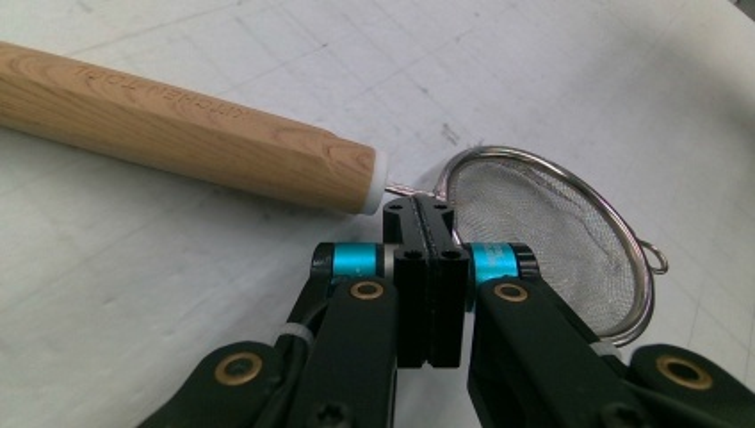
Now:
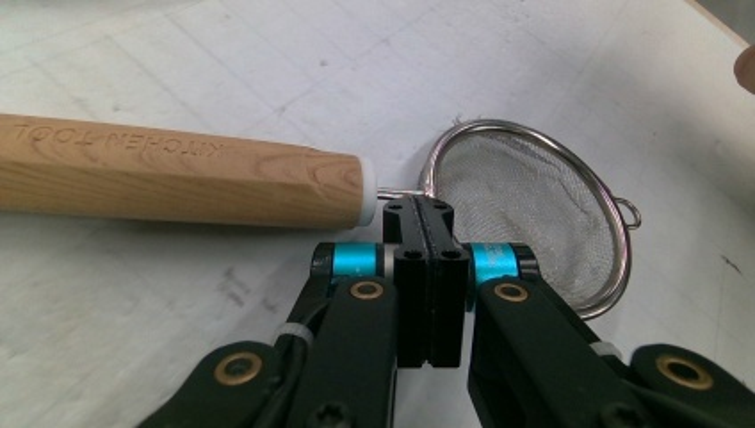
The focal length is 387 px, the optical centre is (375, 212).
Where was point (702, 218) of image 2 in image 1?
[749, 163]
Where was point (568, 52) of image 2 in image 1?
[640, 34]
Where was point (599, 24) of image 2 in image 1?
[662, 17]
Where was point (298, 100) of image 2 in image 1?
[465, 38]
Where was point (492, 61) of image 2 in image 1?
[585, 32]
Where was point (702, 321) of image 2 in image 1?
[748, 226]
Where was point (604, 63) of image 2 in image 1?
[668, 45]
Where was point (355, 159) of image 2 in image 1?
moved
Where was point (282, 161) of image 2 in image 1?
moved
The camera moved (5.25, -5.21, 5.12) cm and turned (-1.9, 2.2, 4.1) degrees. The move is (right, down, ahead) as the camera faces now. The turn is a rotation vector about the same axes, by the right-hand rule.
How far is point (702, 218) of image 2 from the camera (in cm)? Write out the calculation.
In image 1: (749, 163)
Lens distortion: small
Without the rotation = (749, 163) rotated by (1.9, -2.2, -4.1) degrees = (719, 126)
Shift in y = 126 − 218 = -92 px
Pixels from centre = 126 − 212 = -86 px
Depth = (focal length × move down − pixels from centre × move ahead) ÷ shift = (387 × (-5.21) − (-86) × 5.12) ÷ (-92) = (-2016.27 − (-440.32)) ÷ (-92) = -1575.95 ÷ (-92) = 17.1 cm
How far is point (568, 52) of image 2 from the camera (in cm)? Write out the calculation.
In image 1: (640, 34)
Lens distortion: small
Without the rotation = (640, 34) rotated by (1.9, -2.2, -4.1) degrees = (609, 5)
Shift in y = 5 − 52 = -47 px
Pixels from centre = 5 − 212 = -207 px
Depth = (focal length × move down − pixels from centre × move ahead) ÷ shift = (387 × (-5.21) − (-207) × 5.12) ÷ (-47) = (-2016.27 − (-1059.84)) ÷ (-47) = -956.43 ÷ (-47) = 20.3 cm
